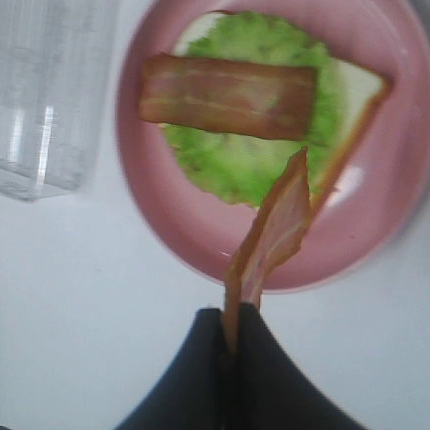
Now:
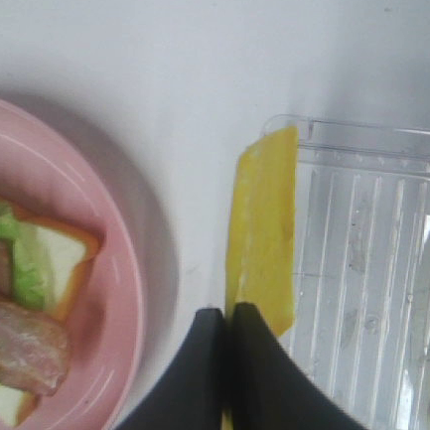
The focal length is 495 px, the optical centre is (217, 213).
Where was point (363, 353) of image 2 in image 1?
out of view
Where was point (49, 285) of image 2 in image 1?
[342, 112]
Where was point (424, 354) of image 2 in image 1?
out of view
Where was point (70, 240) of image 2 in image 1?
[368, 75]
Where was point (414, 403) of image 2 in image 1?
out of view
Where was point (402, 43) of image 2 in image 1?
out of view
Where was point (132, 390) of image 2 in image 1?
[392, 236]
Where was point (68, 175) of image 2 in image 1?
[372, 20]
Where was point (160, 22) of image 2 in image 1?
out of view
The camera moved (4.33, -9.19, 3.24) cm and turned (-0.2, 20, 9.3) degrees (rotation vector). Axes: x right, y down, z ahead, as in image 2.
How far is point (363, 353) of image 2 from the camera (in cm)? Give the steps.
Match in image 1: out of view, so can't triangulate
Estimated depth ≈ 25.3 cm
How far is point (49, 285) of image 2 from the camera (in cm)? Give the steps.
Match in image 1: (342, 112)
Lens distortion: small
Corrected for the turn = (342, 112) rotated by (0.2, -20, -9.3) degrees = (150, 108)
Shift in y = 108 - 285 = -177 px
Pixels from centre = 108 - 213 = -105 px
Depth = (focal length · move down - pixels from centre · move ahead) / shift = (495 · (-9.19) - (-105) · 3.24) / (-177) = (-4549.05 - (-340.2)) / (-177) = -4208.85 / (-177) = 23.8 cm
